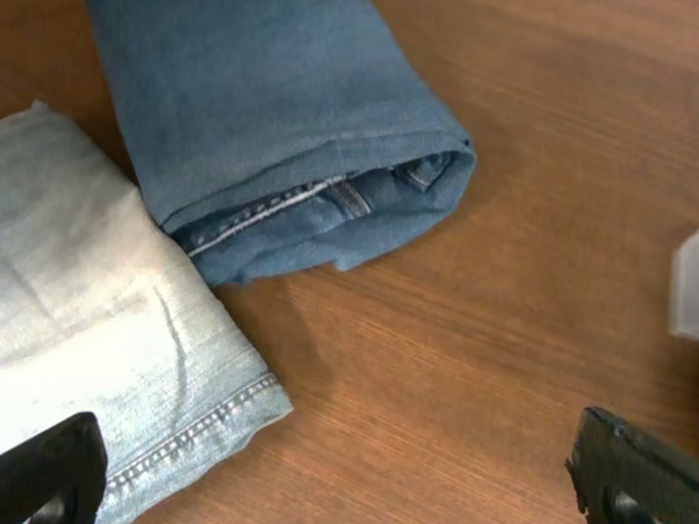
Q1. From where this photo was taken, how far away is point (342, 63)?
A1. 302 mm

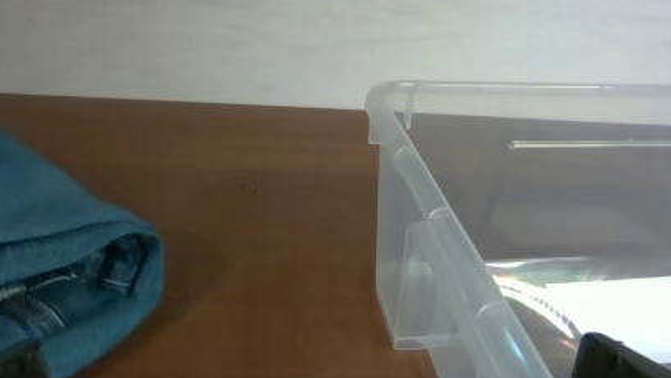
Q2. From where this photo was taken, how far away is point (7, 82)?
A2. 603 mm

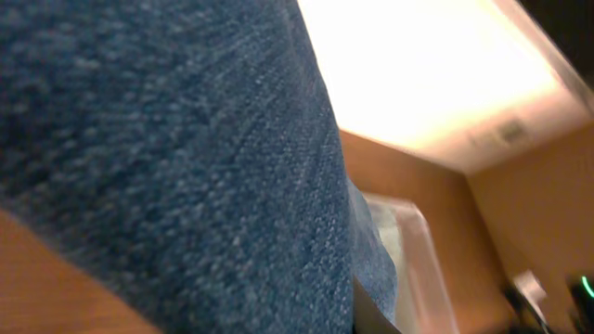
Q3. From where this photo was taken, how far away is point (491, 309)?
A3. 762 mm

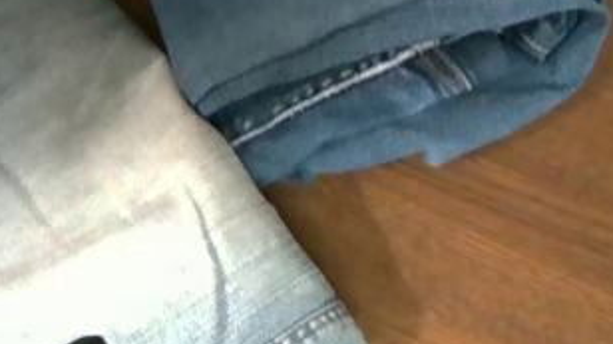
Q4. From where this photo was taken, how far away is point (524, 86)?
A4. 288 mm

